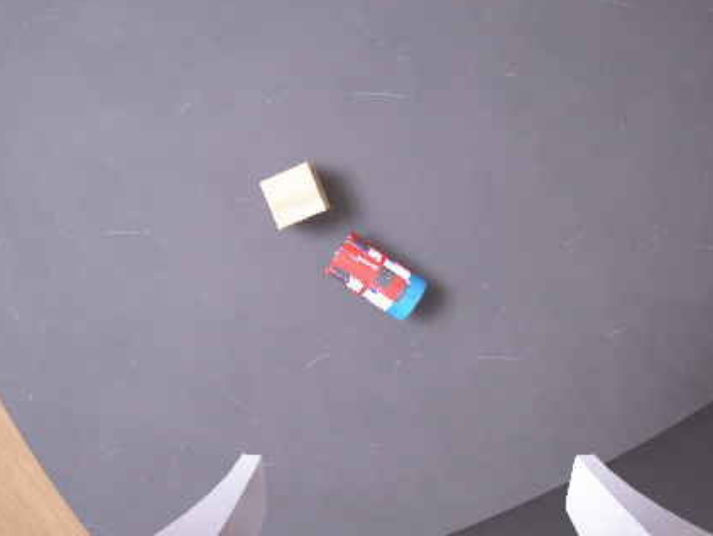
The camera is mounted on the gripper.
> Camera-to-spot at 353,438 range? Roughly is fine.
~37 cm
> Camera-to-battery located at 377,276 range? Roughly is fine.
~32 cm
> Camera-to-cube located at 294,195 range? Roughly is fine.
~31 cm
> Camera-to-spot at 517,398 range? Roughly is fine.
~36 cm
> Camera-to-spot at 590,217 range? Roughly is fine.
~34 cm
> Camera-to-spot at 54,496 range? Roughly is fine.
~137 cm
